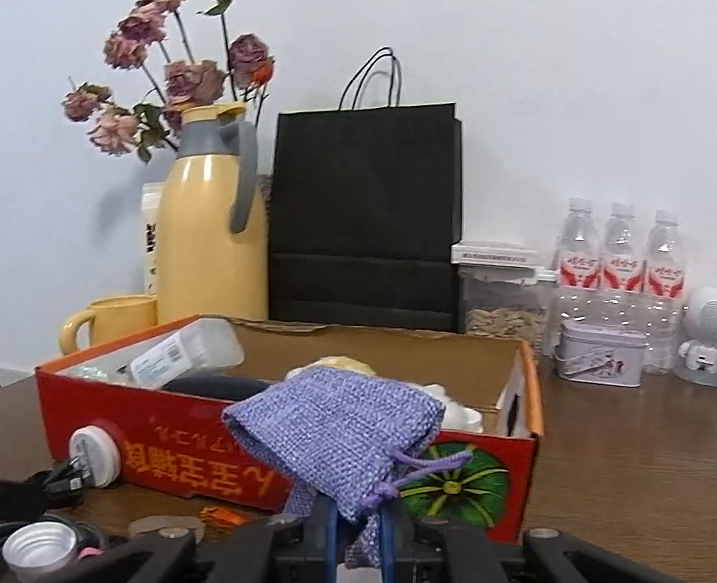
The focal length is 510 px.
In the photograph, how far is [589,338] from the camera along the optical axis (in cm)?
54.8

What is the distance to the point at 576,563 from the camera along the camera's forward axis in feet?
0.238

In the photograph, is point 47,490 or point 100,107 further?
point 100,107

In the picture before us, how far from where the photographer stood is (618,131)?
2.078 feet

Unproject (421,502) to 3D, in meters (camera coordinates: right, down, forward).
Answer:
(0.031, 0.102, 0.229)

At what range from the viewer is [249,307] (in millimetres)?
581

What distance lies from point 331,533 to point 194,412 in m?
0.185

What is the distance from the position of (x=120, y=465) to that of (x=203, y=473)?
0.224 ft

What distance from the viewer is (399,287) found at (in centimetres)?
63.2

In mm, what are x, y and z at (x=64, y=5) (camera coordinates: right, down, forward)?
(-668, -704, 895)

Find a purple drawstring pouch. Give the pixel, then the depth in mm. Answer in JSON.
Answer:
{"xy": [336, 431], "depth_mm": 135}

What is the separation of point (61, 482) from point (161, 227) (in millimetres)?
369

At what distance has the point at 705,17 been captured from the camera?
560 mm

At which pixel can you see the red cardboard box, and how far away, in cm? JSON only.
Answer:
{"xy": [221, 472], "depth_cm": 26.1}

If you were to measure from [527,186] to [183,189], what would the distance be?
17.98 inches

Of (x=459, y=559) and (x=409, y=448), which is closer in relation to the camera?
(x=459, y=559)

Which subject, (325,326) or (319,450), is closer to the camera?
(319,450)

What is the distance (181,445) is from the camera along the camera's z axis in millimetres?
266

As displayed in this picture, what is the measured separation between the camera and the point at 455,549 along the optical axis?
80 mm
